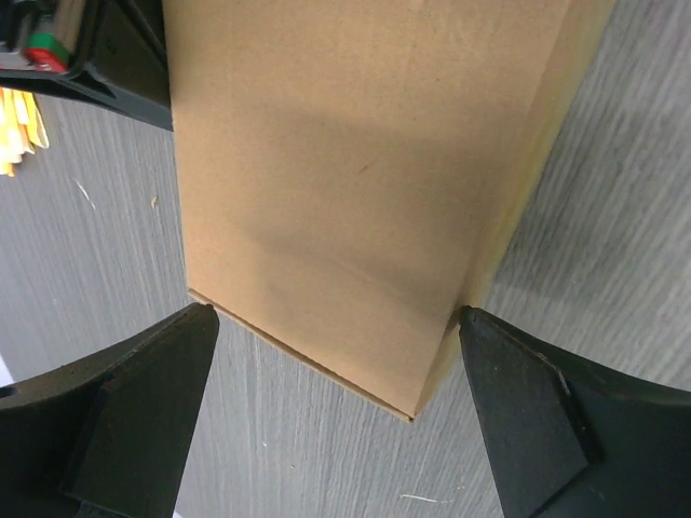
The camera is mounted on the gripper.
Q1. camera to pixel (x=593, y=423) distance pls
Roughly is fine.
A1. 7 centimeters.

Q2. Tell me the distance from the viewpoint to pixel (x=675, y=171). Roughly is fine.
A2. 12 centimeters.

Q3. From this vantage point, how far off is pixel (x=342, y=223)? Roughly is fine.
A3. 15 centimeters.

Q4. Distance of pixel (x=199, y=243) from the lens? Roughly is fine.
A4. 19 centimeters.

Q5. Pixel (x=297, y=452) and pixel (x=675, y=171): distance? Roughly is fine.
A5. 28 centimeters.

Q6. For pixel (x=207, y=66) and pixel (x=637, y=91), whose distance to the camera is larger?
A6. Pixel (x=207, y=66).

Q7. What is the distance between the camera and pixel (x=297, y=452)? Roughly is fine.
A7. 30 centimeters.

